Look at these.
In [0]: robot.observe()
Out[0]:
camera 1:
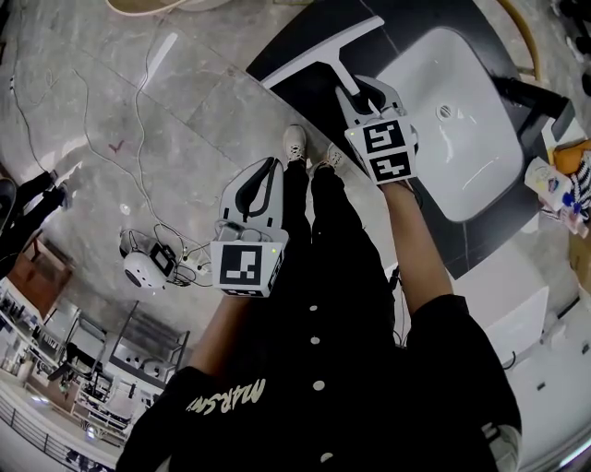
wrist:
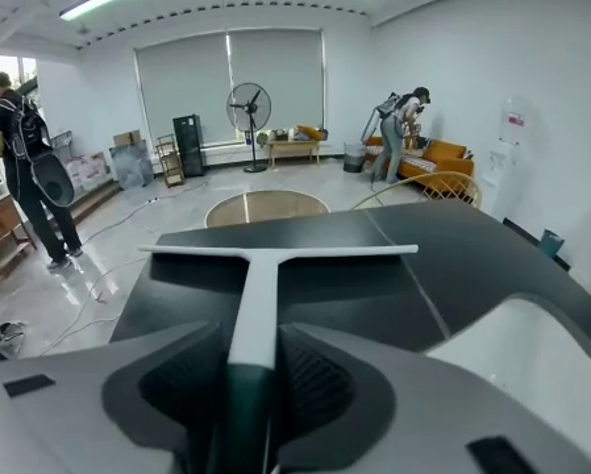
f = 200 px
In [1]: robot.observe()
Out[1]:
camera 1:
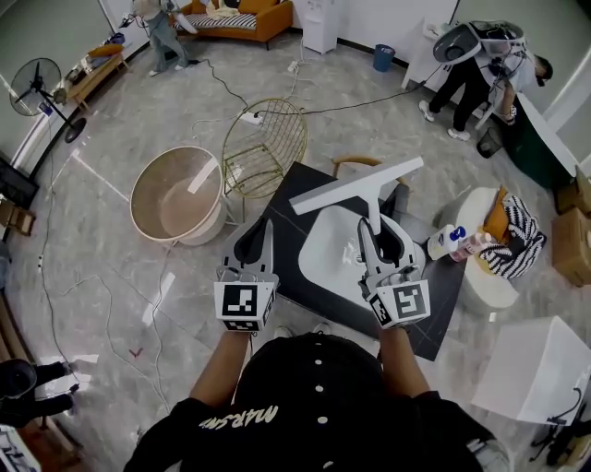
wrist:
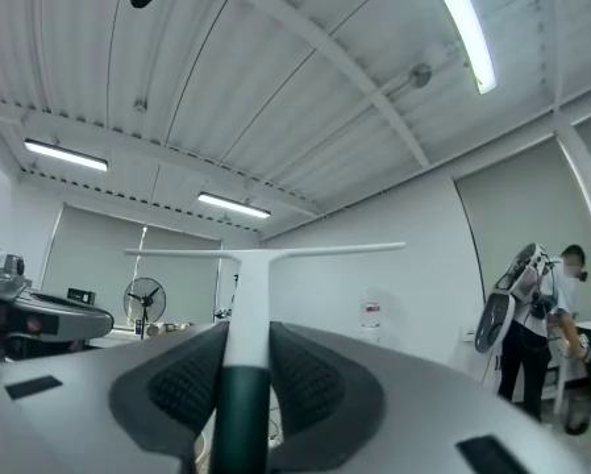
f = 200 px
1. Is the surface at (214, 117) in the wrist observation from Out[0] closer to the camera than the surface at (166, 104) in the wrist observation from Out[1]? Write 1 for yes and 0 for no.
0
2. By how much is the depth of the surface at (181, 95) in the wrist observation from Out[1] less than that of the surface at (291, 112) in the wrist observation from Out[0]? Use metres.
2.01
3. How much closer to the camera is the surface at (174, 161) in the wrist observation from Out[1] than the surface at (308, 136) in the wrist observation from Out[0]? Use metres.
1.31
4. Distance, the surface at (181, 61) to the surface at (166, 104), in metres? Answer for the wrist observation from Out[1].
0.48
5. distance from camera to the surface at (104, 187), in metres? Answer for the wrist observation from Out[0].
2.32
